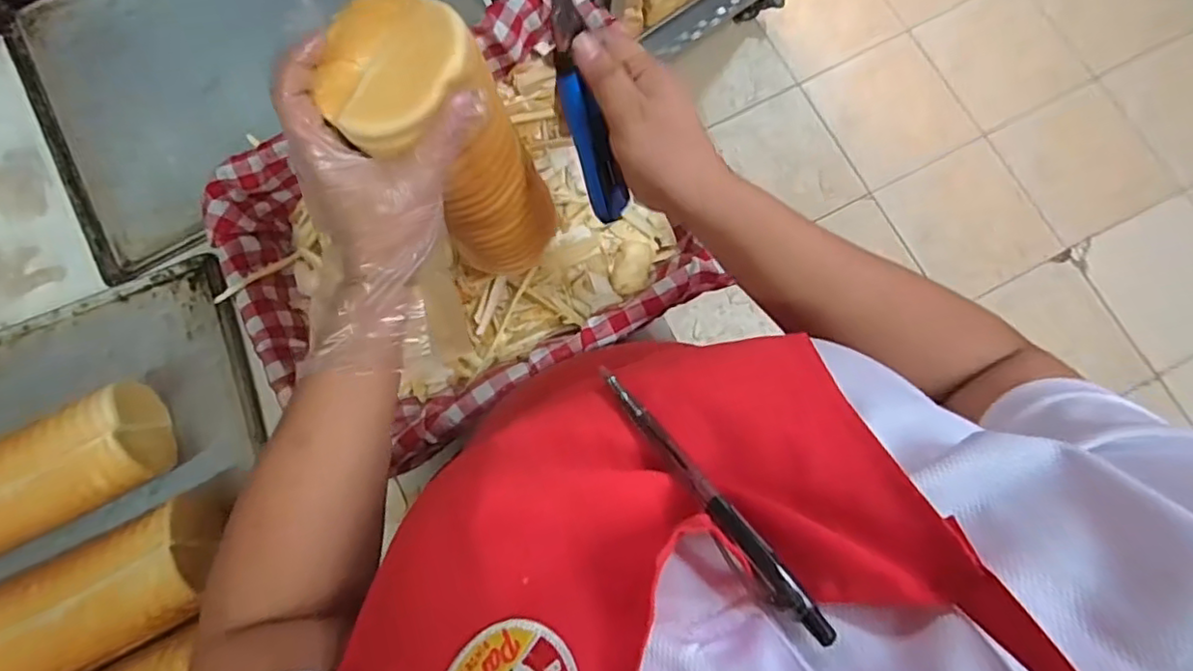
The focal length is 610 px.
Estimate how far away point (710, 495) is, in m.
0.241
